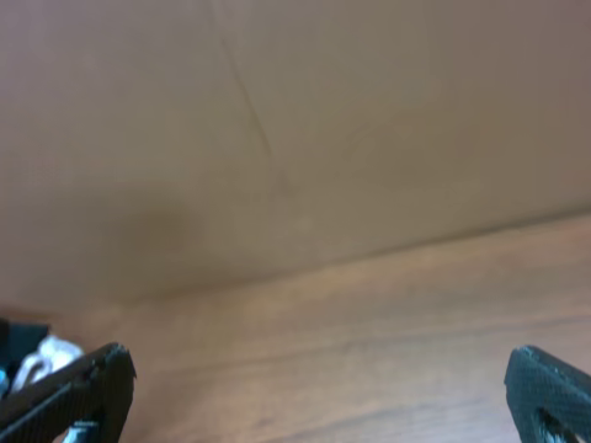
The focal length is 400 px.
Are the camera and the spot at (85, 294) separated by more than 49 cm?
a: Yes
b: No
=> a
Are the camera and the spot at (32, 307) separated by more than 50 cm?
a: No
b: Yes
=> b
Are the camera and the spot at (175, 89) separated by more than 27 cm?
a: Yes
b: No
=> a
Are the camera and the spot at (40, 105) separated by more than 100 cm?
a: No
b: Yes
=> a
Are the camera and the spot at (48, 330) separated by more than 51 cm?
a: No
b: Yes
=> b
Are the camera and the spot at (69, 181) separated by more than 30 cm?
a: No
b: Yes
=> b
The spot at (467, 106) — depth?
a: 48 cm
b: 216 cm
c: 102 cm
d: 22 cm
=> a
